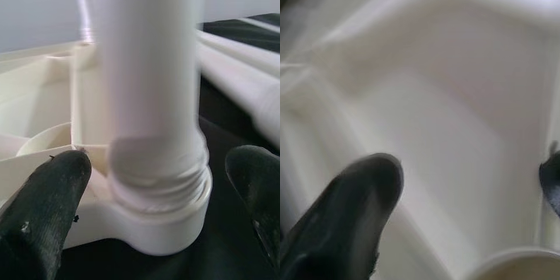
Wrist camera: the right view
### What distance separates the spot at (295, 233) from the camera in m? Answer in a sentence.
I'd estimate 0.064 metres.

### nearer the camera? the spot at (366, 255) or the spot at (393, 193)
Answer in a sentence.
The spot at (366, 255) is nearer.

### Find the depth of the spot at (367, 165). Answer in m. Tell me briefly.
About 0.087 metres.

